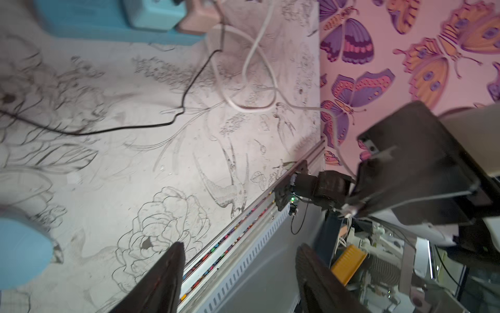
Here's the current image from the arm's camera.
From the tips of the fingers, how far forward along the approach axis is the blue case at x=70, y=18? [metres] 0.109
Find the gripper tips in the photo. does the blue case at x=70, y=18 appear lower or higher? higher
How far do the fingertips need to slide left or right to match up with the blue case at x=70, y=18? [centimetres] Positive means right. -13.7
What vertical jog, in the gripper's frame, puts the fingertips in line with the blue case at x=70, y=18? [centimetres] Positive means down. -11.5
